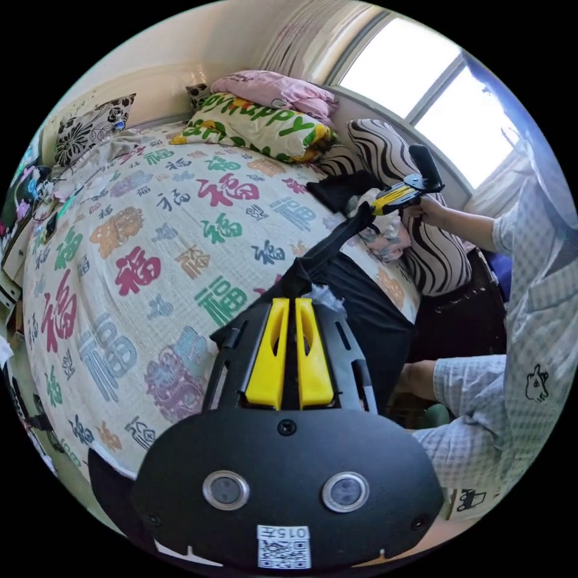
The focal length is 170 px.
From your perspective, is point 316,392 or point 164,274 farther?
point 164,274

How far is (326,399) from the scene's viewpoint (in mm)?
60

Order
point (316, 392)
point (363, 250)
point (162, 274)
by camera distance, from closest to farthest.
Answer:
1. point (316, 392)
2. point (162, 274)
3. point (363, 250)

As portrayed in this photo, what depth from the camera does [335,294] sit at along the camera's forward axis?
18.26 inches

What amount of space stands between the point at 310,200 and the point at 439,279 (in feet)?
2.123

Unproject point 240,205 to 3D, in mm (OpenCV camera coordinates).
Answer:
(-162, -284, 474)

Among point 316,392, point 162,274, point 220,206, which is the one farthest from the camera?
point 220,206

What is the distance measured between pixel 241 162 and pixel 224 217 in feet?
1.390

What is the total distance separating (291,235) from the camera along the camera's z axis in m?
0.499

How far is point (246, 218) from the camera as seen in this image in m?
0.462

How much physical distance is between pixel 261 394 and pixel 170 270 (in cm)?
39.2

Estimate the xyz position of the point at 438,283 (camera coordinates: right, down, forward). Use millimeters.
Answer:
(631, -52, 568)

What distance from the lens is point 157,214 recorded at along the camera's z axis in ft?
1.197

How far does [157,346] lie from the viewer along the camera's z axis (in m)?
0.262

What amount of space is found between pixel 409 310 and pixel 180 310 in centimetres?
75.4

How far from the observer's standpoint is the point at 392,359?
1.458 ft

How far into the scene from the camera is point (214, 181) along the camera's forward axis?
491mm

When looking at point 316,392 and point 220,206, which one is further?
point 220,206

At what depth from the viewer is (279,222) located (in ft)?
1.648

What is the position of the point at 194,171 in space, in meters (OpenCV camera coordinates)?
(-0.377, -0.480, 0.484)

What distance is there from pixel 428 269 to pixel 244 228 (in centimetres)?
74.1

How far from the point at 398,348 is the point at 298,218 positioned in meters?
0.550
